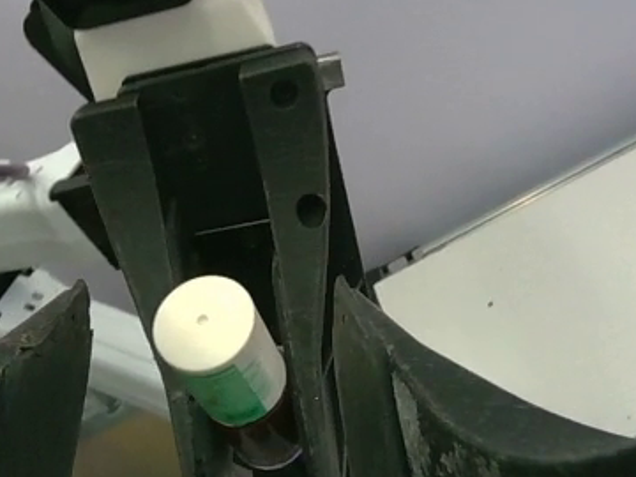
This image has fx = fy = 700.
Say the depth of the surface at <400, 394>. 9.1 cm.
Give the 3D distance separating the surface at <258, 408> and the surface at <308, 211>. 5.8 cm.
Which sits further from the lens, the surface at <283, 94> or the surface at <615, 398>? The surface at <615, 398>.
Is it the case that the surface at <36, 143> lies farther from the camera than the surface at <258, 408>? Yes.
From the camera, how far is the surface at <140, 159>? 19.2 cm.
